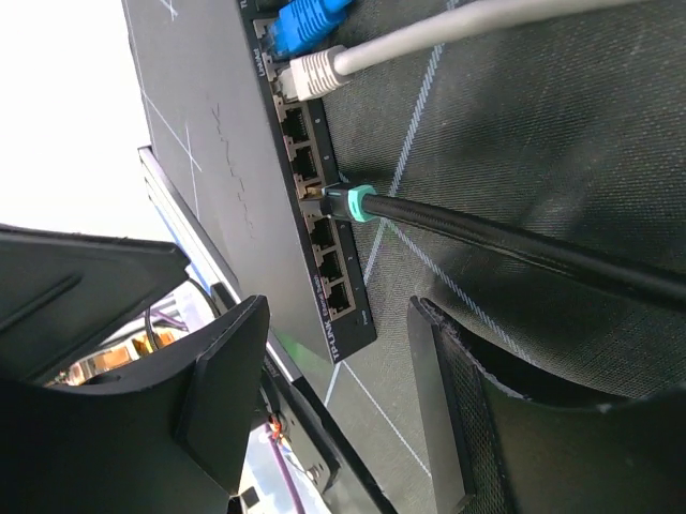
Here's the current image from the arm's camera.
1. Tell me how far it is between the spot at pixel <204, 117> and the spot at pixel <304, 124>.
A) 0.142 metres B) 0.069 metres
B)
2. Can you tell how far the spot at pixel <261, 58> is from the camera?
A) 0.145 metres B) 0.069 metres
A)
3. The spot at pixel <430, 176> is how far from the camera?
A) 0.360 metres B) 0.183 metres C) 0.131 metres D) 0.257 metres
C)
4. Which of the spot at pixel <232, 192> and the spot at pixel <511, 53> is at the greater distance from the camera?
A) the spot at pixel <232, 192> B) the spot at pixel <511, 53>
A)
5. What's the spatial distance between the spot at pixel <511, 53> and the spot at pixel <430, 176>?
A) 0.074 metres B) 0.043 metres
B)
